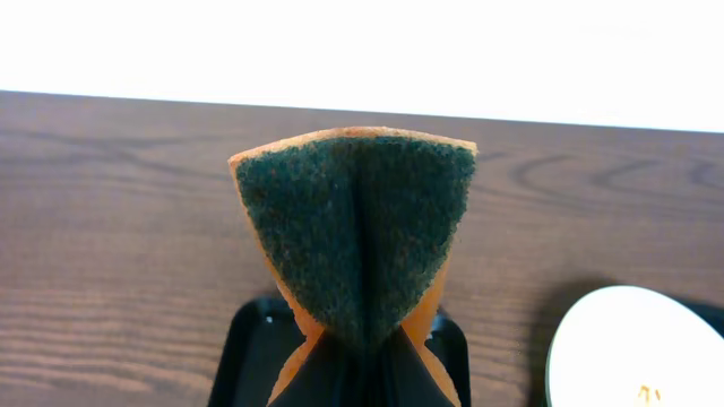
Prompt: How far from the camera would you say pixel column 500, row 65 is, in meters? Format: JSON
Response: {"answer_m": 0.438}

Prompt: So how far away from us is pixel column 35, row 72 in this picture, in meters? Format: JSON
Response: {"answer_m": 0.456}

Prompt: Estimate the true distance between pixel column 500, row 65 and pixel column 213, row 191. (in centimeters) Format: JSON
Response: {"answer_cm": 36.5}

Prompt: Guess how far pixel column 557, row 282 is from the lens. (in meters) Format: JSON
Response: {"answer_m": 0.369}

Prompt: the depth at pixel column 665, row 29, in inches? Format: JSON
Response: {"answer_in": 15.8}

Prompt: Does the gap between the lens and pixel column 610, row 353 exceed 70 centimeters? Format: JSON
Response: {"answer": false}

